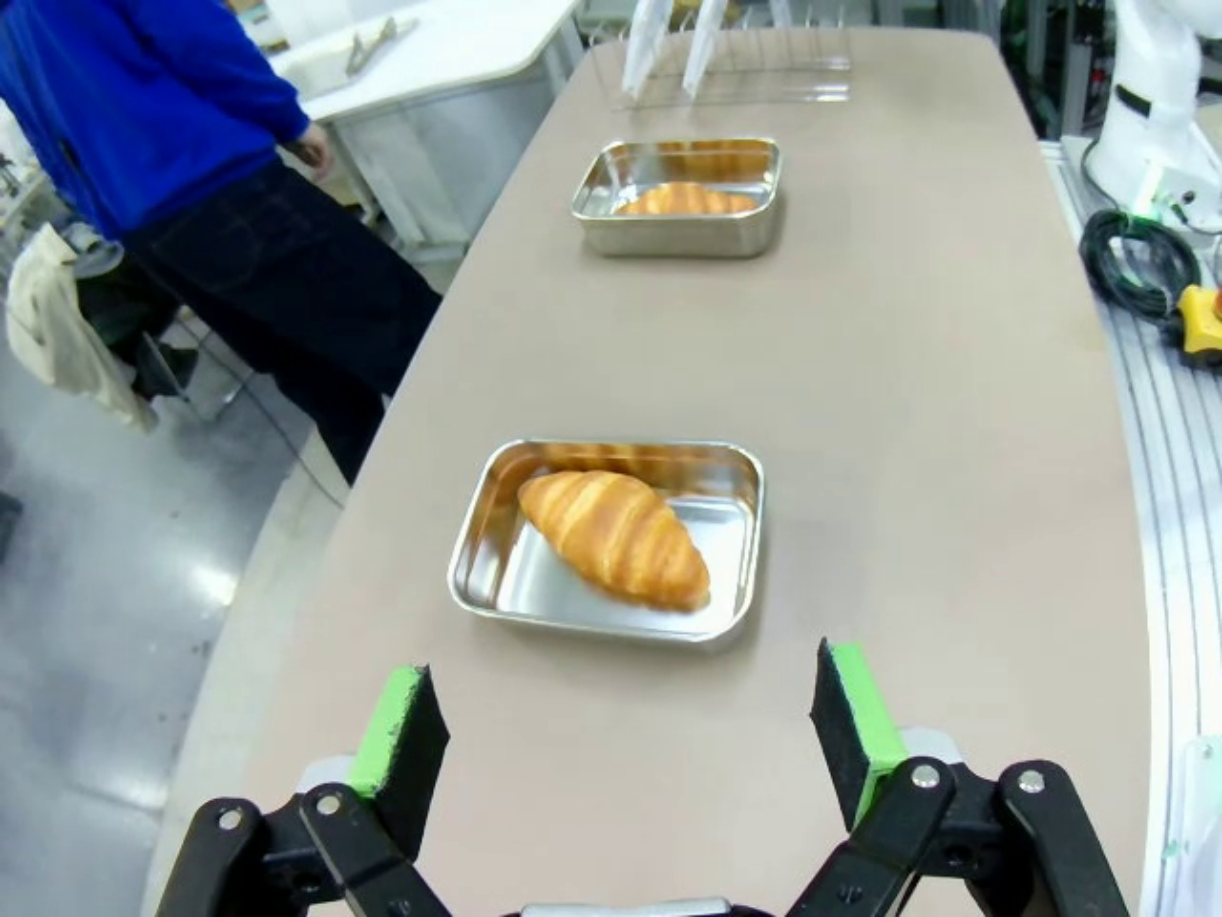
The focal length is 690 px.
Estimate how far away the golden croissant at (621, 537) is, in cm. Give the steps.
Physical size ≈ 12.4 cm
Edges: (558, 474), (693, 609)
Apparent size = √((693 - 558)² + (609 - 474)²) = 191 px
Depth = focal length · physical size / apparent size = 690 · 12.4 / 191 = 44.8 cm
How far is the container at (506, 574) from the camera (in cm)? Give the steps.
Physical size ≈ 12.2 cm
Edges: (595, 632), (618, 443)
Apparent size = √((618 - 595)² + (632 - 443)²) = 190 px
Depth = focal length · physical size / apparent size = 690 · 12.2 / 190 = 44.3 cm
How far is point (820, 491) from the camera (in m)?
0.45
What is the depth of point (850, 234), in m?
0.57
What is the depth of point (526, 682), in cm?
42.3
